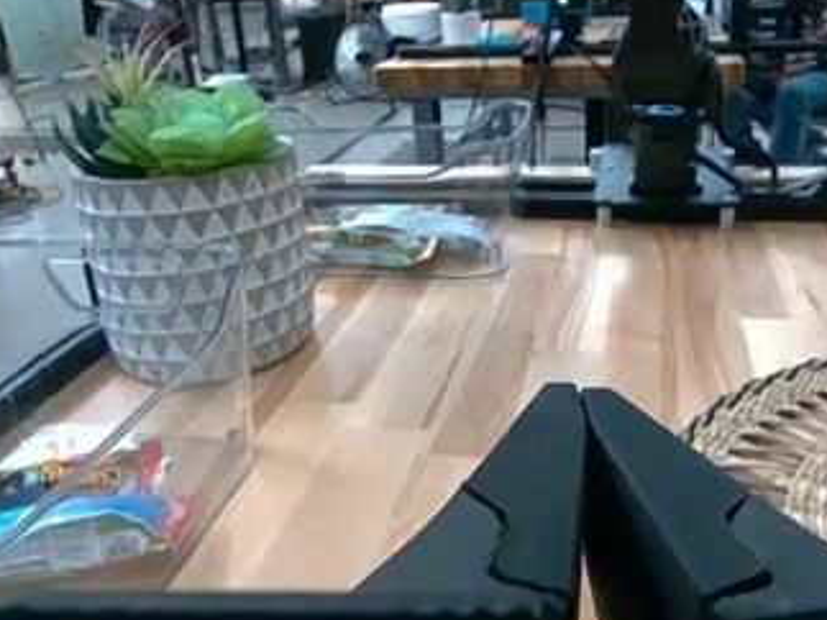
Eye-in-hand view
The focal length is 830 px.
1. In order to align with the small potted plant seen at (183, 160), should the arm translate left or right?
left
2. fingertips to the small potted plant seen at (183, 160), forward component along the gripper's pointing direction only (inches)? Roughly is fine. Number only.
14
